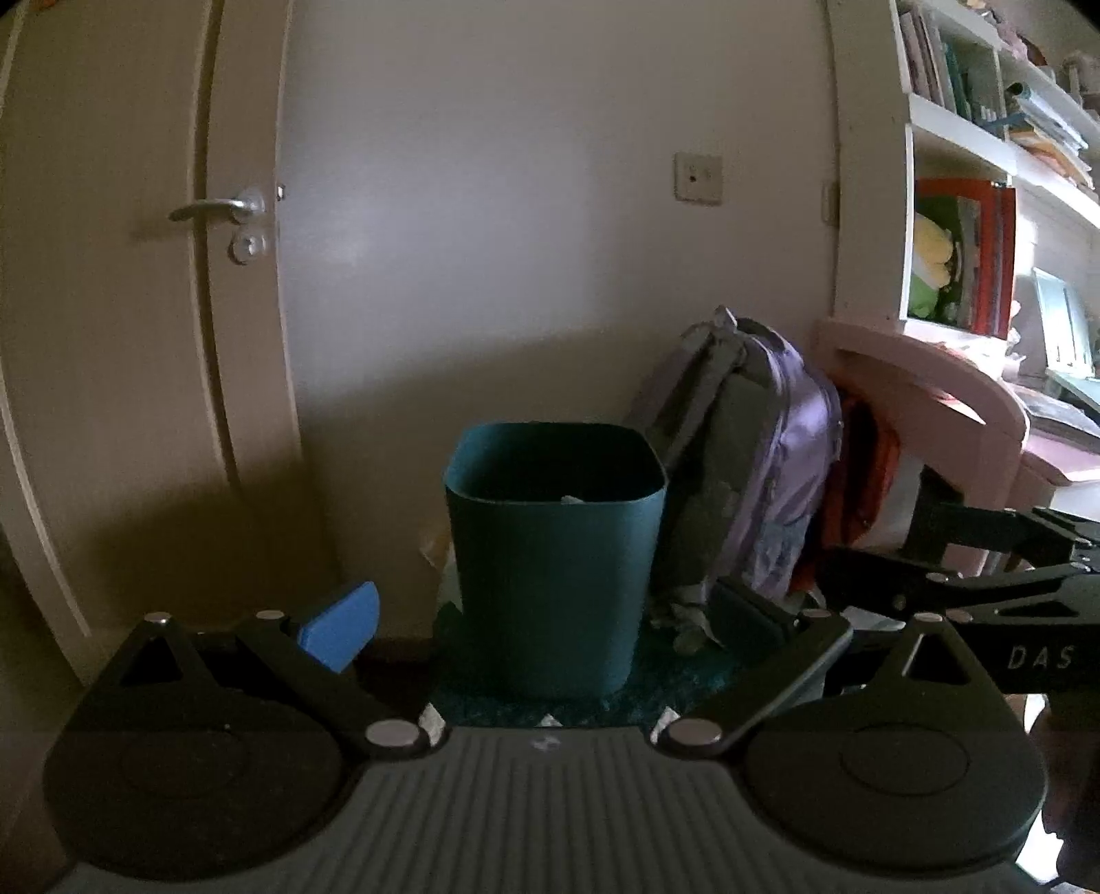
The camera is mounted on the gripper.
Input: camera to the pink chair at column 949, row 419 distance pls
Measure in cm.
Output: Roughly 53.4 cm.
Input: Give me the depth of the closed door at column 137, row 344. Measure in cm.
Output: Maybe 61.7 cm.
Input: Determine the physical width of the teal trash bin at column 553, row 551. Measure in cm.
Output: 19.5 cm
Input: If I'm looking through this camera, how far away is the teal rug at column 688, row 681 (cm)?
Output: Depth: 60.0 cm.
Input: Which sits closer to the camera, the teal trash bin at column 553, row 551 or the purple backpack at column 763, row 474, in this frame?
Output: The teal trash bin is nearer the lens.
